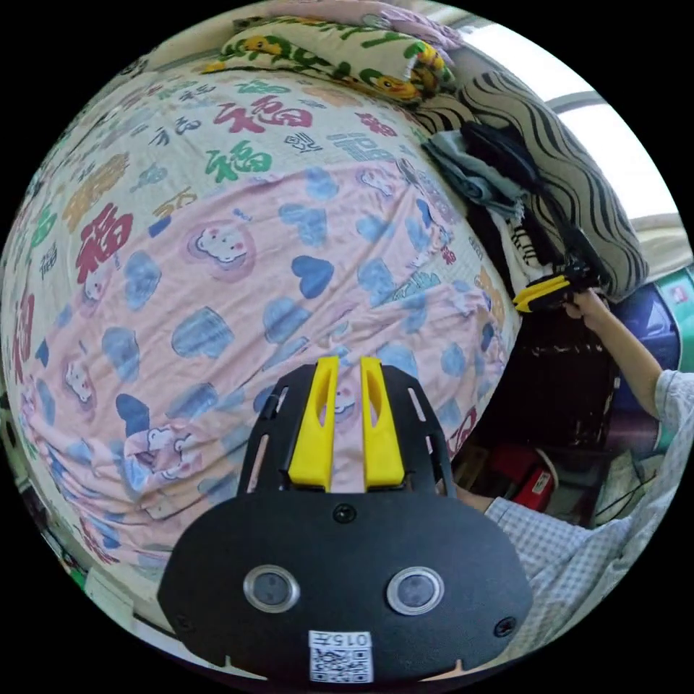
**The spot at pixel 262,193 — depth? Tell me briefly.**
Looks like 19.2 cm.

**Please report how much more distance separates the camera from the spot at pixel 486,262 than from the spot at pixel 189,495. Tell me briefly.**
by 25.4 cm

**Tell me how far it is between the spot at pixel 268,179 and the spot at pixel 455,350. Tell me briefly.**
Close to 38.3 cm.

